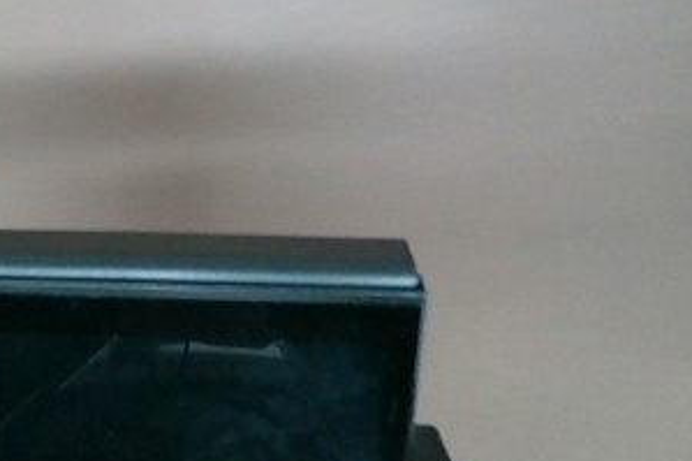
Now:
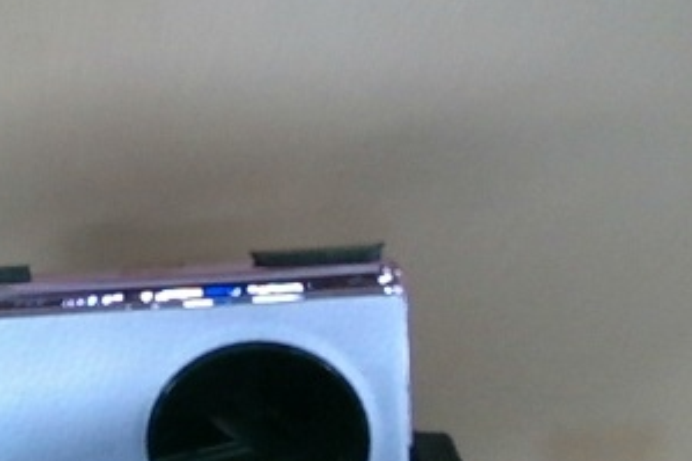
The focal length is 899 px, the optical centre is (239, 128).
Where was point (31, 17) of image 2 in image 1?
out of view
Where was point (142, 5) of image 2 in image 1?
out of view
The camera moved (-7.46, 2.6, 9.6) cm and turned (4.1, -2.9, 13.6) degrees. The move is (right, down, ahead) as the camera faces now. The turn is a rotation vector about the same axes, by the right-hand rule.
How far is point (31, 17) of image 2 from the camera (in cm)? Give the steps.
In image 1: out of view, so can't triangulate
Depth by eye: about 22.7 cm
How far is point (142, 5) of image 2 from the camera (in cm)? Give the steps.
In image 1: out of view, so can't triangulate
Depth by eye: about 22.6 cm
